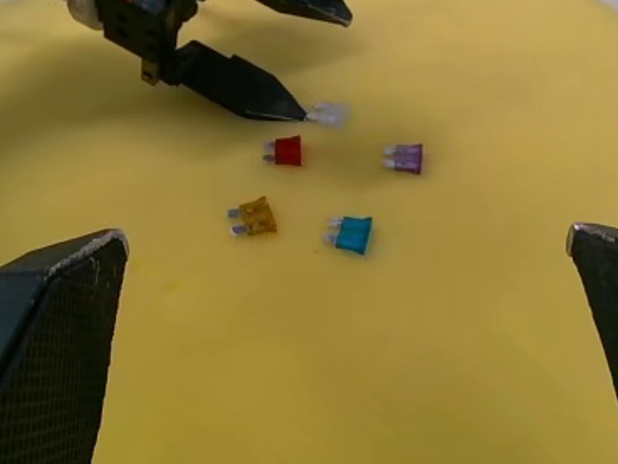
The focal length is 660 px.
Can you tell me which is farther away, the spot at x=422, y=143 or the spot at x=41, y=389? Reply in plain English. -> The spot at x=422, y=143 is deeper.
Farther one, the spot at x=165, y=68 or the spot at x=89, y=276? Reply in plain English. -> I'd go with the spot at x=165, y=68.
closer to camera: the spot at x=281, y=137 or the spot at x=14, y=437? Reply in plain English. -> It looks like the spot at x=14, y=437 is nearer.
